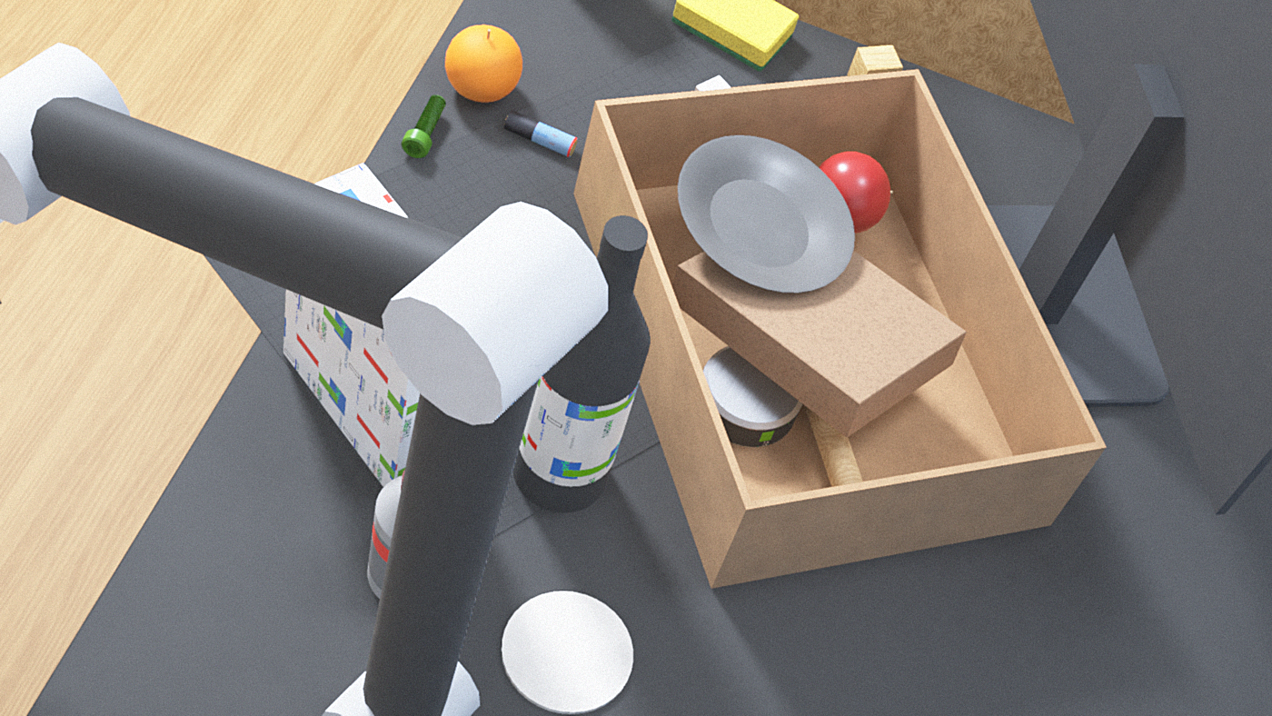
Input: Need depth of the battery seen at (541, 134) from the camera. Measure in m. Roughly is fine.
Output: The battery seen at (541, 134) sits about 1.6 metres away.
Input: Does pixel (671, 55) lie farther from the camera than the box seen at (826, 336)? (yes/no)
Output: Yes
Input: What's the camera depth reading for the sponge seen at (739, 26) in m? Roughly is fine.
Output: Close to 1.8 metres.
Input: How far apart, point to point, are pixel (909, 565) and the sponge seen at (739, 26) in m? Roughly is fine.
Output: Roughly 0.6 metres.
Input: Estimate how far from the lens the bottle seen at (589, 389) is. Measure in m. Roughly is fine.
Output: Maybe 1.3 metres.
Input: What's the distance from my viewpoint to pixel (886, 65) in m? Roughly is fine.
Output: It's 1.7 metres away.
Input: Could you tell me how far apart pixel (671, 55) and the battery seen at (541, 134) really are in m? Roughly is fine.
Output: About 0.2 metres, straight-line.
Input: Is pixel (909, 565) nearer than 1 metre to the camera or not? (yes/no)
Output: No
